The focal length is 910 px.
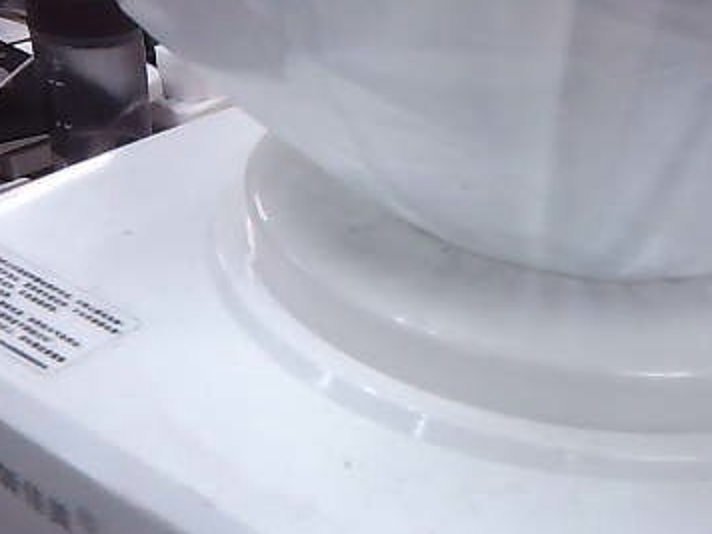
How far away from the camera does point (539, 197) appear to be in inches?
6.73

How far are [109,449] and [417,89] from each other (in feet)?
0.33

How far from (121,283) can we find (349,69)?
0.382 feet

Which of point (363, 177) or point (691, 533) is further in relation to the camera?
point (363, 177)

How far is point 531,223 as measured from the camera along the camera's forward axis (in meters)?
0.18

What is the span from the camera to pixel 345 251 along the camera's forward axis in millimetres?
231

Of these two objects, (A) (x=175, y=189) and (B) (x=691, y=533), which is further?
(A) (x=175, y=189)

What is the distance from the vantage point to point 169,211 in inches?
11.11

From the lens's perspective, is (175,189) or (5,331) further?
(175,189)

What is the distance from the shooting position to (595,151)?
0.505 feet

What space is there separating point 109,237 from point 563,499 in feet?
0.50

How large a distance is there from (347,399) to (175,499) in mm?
45

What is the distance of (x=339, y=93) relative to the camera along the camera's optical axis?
0.16 meters

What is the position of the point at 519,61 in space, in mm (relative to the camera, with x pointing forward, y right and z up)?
(141, 25, 31)

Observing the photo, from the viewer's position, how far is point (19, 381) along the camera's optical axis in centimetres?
21.3

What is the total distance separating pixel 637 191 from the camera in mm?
162

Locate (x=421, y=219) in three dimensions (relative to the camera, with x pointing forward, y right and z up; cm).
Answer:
(20.9, 1.5, 1.1)
